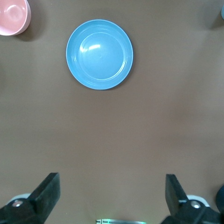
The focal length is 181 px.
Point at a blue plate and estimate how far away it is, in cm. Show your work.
Position in the image: (99, 54)
Edge pixels: (99, 19), (99, 89)
Size in the image = 89 - 19 = 70 px
Real size ≈ 20.2 cm
Distance from the camera = focal length * real size / size in the image = 181 * 20.2 / 70 = 52.2 cm
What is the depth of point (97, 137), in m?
0.612
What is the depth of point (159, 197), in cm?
65.1
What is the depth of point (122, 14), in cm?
52.4
